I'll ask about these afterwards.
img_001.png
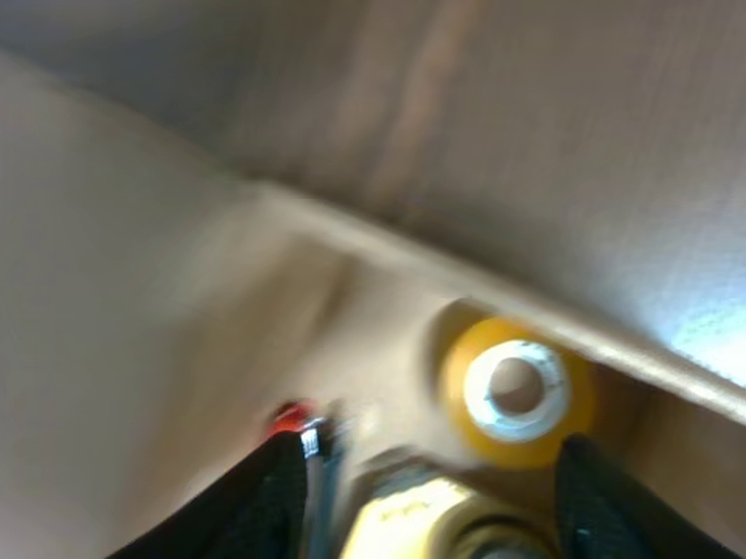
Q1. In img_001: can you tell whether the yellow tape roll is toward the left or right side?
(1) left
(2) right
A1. (2) right

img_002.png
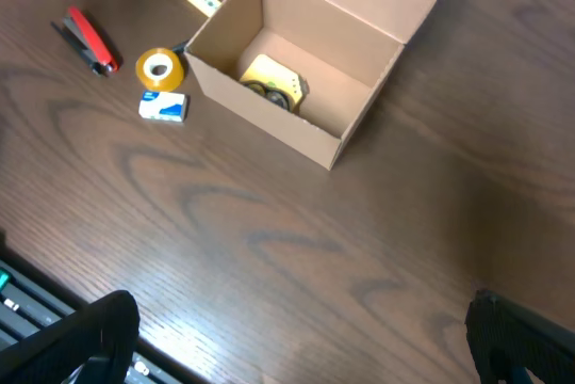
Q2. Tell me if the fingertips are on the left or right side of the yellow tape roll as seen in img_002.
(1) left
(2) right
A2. (2) right

